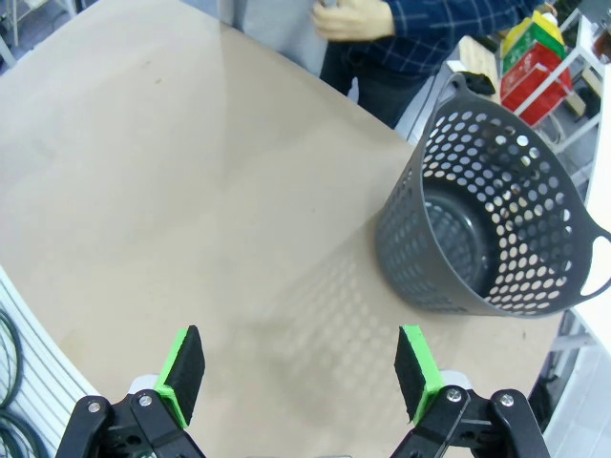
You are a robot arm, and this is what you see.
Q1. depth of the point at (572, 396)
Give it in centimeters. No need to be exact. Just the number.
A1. 122

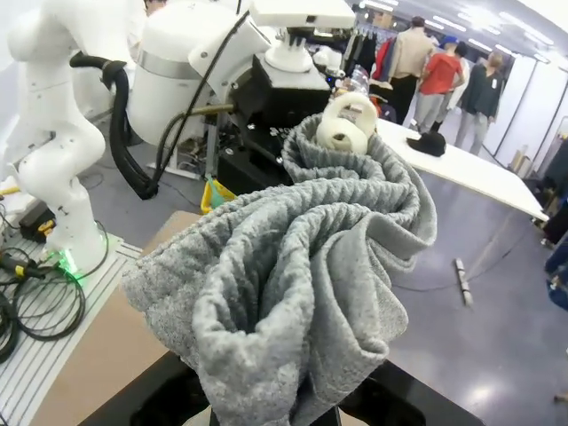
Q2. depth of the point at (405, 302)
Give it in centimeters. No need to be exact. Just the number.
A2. 192

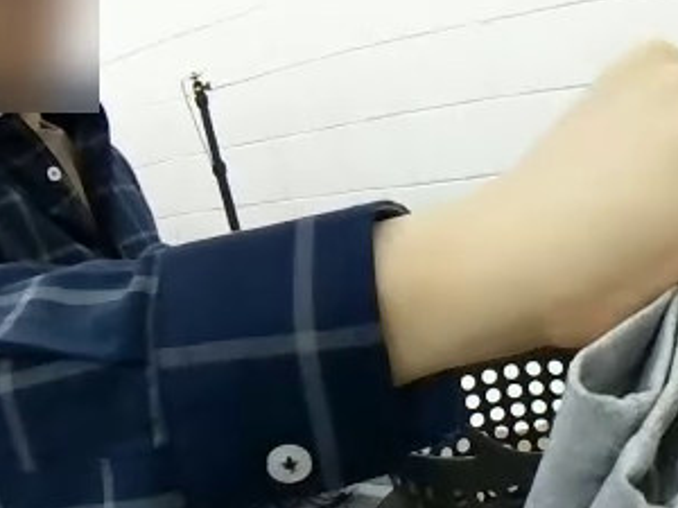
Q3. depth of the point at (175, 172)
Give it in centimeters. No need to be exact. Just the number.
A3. 264

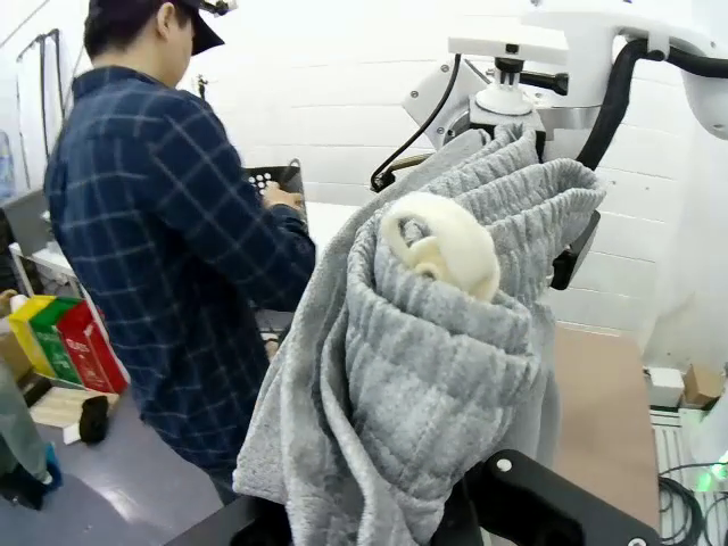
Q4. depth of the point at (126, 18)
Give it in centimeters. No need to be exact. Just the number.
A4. 43

